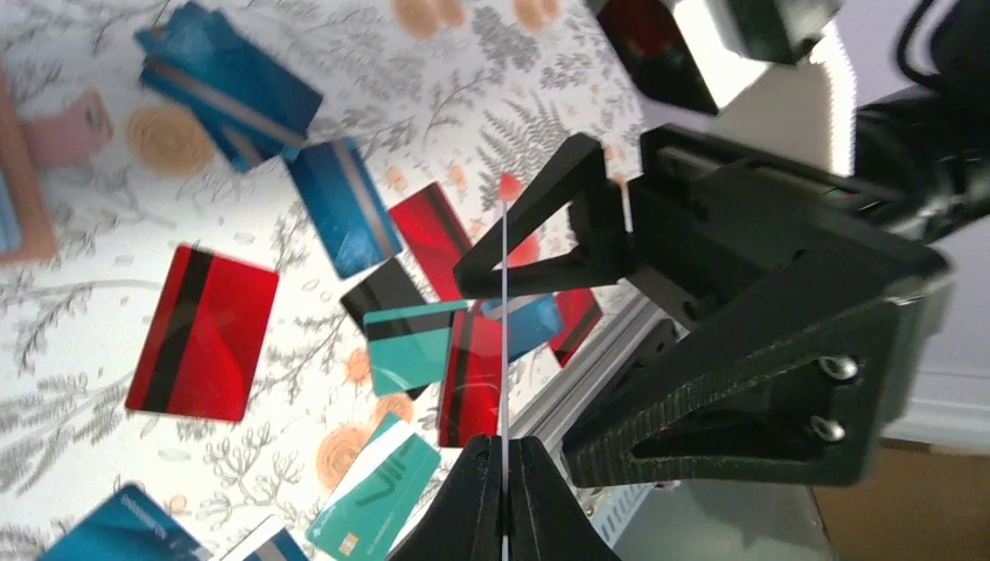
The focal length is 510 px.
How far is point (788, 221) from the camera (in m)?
0.126
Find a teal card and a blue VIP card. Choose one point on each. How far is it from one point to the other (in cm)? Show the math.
Teal card: at (358, 523), depth ≈ 30.2 cm
Blue VIP card: at (339, 193), depth ≈ 32.7 cm
Gap in the image plane ≈ 20.3 cm
Depth gap = 32.7 - 30.2 = 2.5 cm
Straight-line distance = √(gap in the image plane² + depth gap²) = √(20.3² + 2.5²) = 20.5 cm
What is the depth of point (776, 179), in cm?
14.0
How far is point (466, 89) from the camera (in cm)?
41.9
